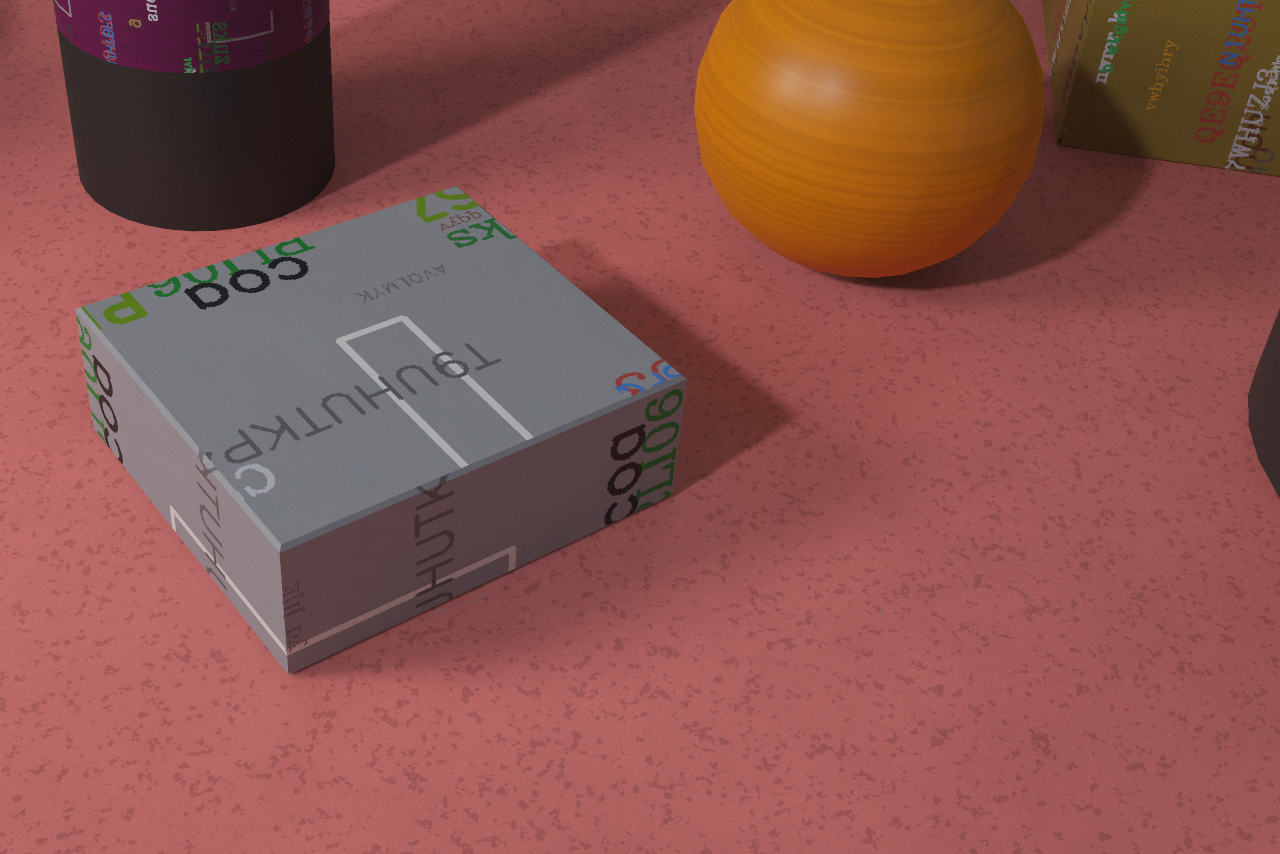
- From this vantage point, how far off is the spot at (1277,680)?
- 12.2 in.
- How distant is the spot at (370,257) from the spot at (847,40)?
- 4.2 in.
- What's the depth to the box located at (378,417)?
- 11.7 in.
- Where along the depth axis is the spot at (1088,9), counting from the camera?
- 17.0 in.
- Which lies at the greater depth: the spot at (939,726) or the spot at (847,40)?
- The spot at (847,40).
